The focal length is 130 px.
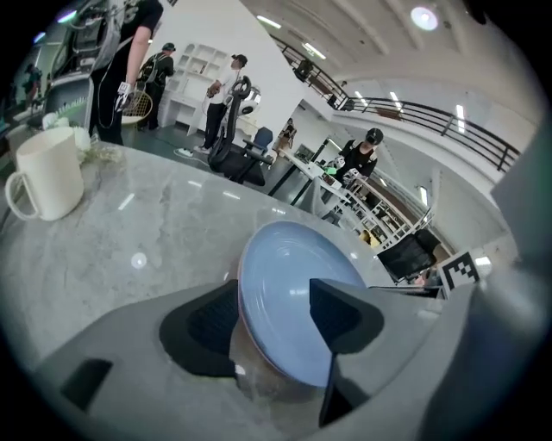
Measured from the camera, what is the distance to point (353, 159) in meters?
1.291

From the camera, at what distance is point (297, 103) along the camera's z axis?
2.575 meters

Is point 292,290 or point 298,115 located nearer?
point 292,290

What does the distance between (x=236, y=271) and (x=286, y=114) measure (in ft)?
12.002

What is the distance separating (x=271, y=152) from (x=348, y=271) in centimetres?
333.8

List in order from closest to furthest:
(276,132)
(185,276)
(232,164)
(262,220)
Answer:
1. (185,276)
2. (262,220)
3. (232,164)
4. (276,132)

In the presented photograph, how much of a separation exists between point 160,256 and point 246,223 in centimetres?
14.6

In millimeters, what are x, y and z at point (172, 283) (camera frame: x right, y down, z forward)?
(-111, 72, 107)

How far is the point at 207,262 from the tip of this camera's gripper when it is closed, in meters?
0.102

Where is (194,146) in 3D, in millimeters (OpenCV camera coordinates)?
(-1456, -1243, 1927)

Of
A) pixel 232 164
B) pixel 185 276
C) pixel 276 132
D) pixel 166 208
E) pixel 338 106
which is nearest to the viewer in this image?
pixel 185 276

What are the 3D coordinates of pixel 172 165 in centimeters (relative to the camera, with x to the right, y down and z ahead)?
(-23.1, -11.2, 23.1)

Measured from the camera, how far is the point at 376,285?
0.329 m

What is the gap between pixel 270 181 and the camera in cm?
265.2

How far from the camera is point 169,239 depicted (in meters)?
0.137

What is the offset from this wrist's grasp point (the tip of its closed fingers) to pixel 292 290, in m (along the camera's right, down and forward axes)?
(0.017, 0.059, 0.068)

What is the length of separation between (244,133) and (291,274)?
3101 millimetres

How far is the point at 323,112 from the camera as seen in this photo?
387.3 cm

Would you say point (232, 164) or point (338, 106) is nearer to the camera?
point (232, 164)

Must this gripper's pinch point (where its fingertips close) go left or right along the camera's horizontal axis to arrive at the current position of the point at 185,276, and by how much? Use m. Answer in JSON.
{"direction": "left", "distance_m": 0.109}

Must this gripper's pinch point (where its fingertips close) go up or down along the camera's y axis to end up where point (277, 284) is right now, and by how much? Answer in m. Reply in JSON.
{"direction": "down", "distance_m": 0.044}

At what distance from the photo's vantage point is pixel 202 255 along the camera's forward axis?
0.150 meters

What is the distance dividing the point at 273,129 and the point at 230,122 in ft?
8.379

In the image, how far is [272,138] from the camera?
297.6cm

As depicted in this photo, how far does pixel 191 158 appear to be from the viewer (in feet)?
5.396

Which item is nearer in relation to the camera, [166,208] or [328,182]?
[166,208]

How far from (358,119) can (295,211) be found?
15.018ft
